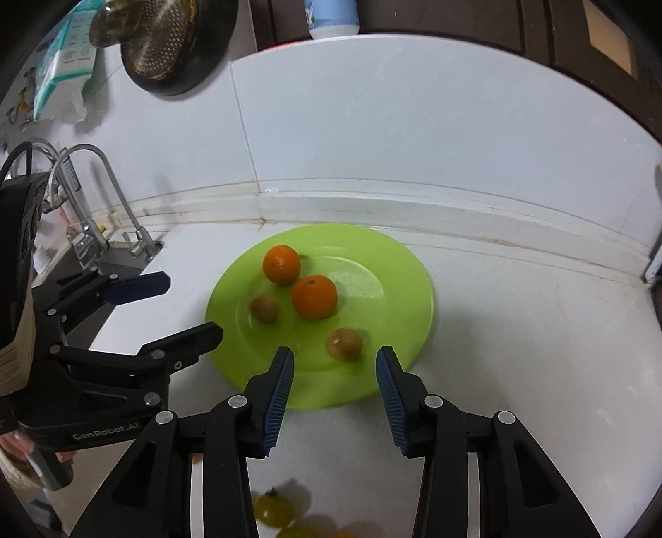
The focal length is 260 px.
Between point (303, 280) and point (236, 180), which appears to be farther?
point (236, 180)

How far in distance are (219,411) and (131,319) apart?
29.9cm

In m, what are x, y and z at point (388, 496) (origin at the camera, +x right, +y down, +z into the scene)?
(0.036, 0.142, 0.125)

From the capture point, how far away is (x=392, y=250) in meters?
0.263

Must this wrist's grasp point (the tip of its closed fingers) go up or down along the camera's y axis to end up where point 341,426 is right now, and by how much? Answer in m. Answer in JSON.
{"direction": "down", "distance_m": 0.067}

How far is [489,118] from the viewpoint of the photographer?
0.193m

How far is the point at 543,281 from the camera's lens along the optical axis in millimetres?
234

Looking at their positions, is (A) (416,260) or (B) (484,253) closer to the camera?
(A) (416,260)

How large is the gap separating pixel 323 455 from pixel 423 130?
1.046 feet

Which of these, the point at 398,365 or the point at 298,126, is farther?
the point at 298,126

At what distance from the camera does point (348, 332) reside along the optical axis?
7.51 inches

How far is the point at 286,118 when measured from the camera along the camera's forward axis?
256 mm

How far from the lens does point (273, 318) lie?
0.227m

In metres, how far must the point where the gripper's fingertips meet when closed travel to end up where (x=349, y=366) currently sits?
0.064

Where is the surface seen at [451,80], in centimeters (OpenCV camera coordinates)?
(11.9, -20.9, 17.7)

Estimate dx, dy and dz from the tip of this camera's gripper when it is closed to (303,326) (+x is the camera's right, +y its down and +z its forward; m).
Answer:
(-0.030, 0.001, 0.097)

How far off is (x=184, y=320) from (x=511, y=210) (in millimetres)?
415

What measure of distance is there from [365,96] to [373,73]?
2.9 centimetres

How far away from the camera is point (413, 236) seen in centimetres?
30.7

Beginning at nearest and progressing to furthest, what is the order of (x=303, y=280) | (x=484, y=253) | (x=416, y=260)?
(x=303, y=280), (x=416, y=260), (x=484, y=253)

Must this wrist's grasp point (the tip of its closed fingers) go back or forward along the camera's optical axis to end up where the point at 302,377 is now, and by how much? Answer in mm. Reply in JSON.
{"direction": "forward", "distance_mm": 56}

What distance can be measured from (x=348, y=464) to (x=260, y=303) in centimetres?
15.4

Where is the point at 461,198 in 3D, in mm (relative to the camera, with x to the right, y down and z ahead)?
(156, -106, 274)

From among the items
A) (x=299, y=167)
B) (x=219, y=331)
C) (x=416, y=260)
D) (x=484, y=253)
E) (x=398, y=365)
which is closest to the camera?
(x=398, y=365)

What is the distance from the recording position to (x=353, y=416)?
6.71 inches

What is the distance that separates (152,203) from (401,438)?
563 millimetres

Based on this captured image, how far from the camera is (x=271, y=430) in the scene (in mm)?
73
